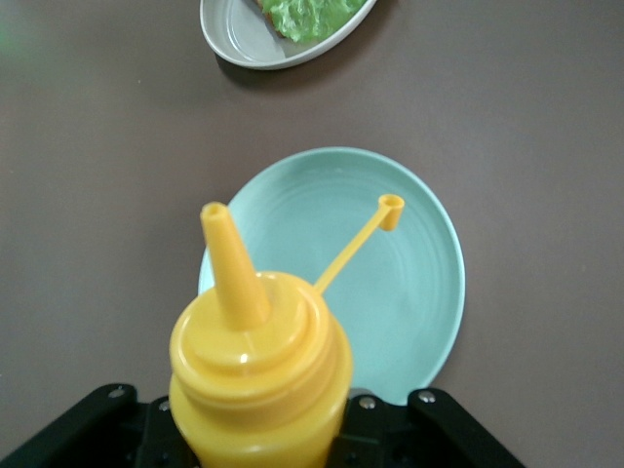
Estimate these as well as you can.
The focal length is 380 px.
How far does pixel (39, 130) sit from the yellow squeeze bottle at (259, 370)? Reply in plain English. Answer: They're about 0.553 m apart.
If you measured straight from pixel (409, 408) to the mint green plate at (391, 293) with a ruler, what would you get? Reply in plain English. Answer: My estimate is 0.156 m.
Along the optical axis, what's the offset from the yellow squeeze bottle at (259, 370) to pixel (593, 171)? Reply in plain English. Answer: Pixel (593, 171) sits 0.149 m further back.
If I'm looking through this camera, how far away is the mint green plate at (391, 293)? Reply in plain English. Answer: 0.258 m from the camera.
